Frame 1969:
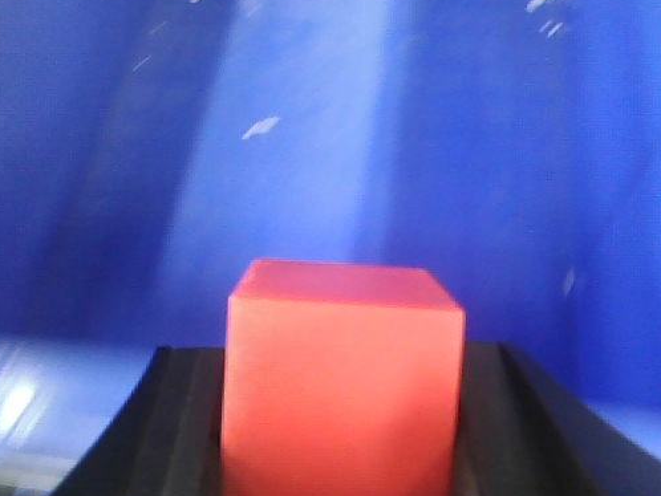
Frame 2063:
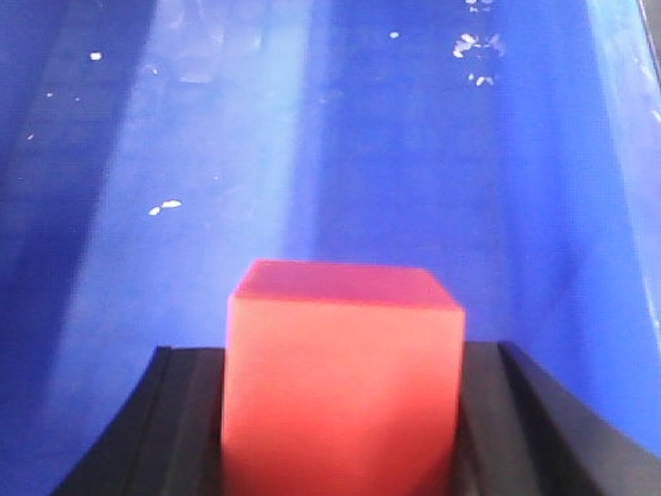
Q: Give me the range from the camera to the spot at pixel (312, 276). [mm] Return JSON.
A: {"answer_mm": 107}
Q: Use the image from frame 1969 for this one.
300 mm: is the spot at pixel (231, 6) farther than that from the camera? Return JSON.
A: {"answer": true}
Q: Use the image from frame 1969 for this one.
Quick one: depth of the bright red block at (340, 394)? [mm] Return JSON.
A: {"answer_mm": 96}
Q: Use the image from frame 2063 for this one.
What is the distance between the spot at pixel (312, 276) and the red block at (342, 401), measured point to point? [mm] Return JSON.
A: {"answer_mm": 24}
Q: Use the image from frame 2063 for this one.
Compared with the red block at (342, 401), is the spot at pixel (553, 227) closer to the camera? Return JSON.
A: {"answer": false}
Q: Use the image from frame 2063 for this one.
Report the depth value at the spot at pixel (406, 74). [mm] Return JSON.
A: {"answer_mm": 448}
